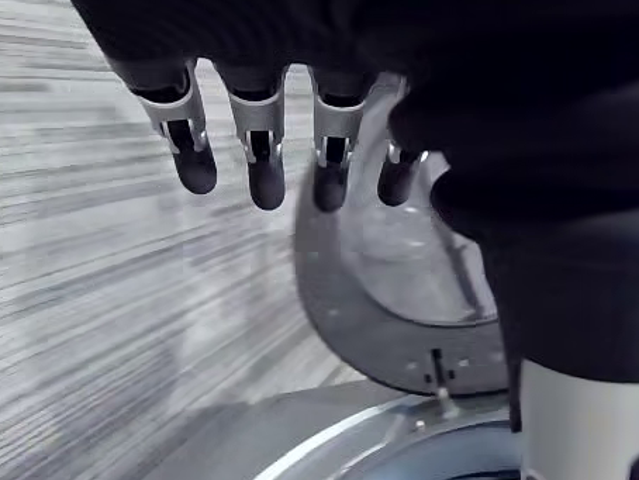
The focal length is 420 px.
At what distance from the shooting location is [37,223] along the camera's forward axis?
0.532 meters

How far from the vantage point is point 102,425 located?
494mm

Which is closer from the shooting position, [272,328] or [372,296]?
[372,296]

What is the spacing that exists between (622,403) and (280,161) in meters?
0.142

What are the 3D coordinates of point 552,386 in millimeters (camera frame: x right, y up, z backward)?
(43, -27, -74)

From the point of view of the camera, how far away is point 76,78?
2.145 feet

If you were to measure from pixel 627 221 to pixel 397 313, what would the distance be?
14.54 inches

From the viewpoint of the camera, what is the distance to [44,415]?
459 mm

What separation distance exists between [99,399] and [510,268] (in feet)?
1.804

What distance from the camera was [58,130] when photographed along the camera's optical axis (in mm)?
600

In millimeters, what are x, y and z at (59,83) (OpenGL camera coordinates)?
(-355, 212, -628)

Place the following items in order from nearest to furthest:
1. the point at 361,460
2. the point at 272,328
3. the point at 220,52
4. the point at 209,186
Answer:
1. the point at 220,52
2. the point at 209,186
3. the point at 361,460
4. the point at 272,328

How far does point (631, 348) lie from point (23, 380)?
21.62 inches

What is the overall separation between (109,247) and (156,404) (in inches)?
8.47

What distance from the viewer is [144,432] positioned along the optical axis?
1.716 feet

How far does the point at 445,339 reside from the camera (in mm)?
390

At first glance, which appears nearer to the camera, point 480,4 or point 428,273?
point 480,4

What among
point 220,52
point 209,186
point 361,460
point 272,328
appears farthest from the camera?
point 272,328

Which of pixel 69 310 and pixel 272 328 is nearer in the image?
pixel 69 310

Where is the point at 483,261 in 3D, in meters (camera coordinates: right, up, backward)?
(0.029, -0.004, -0.074)

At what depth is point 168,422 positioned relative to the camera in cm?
54.9

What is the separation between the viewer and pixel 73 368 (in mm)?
497

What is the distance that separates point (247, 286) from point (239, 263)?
4.2 cm
